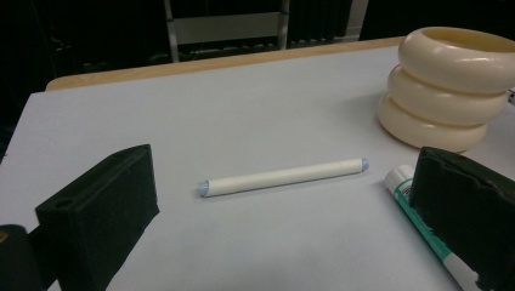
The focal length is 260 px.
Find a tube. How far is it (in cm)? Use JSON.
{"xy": [399, 181], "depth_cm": 20.5}
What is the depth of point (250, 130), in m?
0.282
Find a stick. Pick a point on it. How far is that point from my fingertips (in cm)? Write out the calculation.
Where the fingertips would meet: at (279, 163), depth ≈ 11.4 cm
Stick: at (282, 177), depth ≈ 22.0 cm
Forward = object depth − fingertip depth = 22.0 − 11.4 = 10.6 cm
Right of the fingertips ≈ 1.1 cm
Down from the fingertips ≈ 1.9 cm
Distance = √(forward² + right² + down²) = √(10.6² + 1.1² + 1.9²) = 10.8 cm
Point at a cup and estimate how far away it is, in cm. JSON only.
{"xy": [446, 85], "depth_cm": 22.3}
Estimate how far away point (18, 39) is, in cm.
109.6
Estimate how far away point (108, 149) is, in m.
0.248
